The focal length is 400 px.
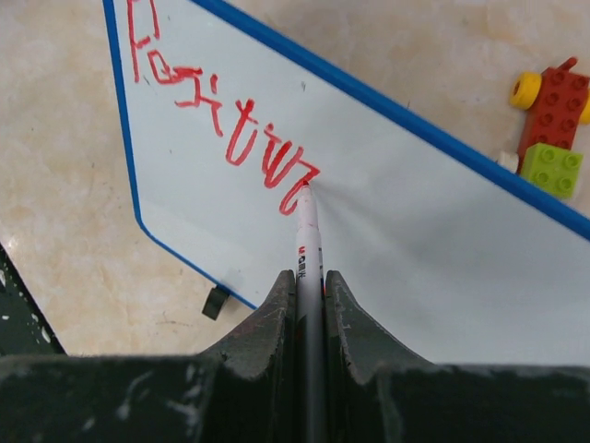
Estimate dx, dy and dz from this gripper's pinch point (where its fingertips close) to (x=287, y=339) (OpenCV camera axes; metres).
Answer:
(-0.009, 0.004, -0.062)

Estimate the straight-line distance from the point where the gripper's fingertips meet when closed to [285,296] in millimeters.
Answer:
40

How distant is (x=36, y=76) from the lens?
1.216 ft

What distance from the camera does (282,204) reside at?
214 millimetres

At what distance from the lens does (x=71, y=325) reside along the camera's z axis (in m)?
0.357

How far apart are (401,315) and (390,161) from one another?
0.352 ft

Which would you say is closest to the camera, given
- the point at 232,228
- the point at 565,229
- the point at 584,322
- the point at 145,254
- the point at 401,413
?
the point at 401,413

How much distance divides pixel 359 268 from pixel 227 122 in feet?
0.335

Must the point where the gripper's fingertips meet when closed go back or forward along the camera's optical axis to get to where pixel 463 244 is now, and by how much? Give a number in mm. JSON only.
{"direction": "forward", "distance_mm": 25}

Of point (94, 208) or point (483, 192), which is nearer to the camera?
point (483, 192)

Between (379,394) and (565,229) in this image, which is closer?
(379,394)

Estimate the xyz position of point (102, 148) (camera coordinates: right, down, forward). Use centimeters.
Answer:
(-16.7, -6.4, 35.9)

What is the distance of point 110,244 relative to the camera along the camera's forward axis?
355 mm

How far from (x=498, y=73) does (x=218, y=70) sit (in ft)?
0.823

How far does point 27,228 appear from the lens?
36.6cm

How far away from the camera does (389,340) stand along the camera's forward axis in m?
0.083

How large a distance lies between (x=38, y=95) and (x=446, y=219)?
37.2cm

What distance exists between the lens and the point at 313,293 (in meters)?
0.119

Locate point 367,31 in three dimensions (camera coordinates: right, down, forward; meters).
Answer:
(0.061, -0.159, 0.330)

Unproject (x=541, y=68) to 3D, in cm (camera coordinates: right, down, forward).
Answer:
(20.1, -12.5, 30.9)

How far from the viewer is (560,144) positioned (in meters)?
0.278

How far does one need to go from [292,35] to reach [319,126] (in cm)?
20.9

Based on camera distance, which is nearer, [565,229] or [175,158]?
[565,229]

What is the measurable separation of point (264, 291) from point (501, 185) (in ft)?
0.612

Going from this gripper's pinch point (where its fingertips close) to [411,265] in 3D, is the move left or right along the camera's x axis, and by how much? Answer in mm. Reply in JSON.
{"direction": "right", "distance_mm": 52}

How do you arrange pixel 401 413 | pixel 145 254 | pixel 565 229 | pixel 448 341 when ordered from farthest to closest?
pixel 145 254
pixel 448 341
pixel 565 229
pixel 401 413

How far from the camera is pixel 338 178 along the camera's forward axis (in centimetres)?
18.1
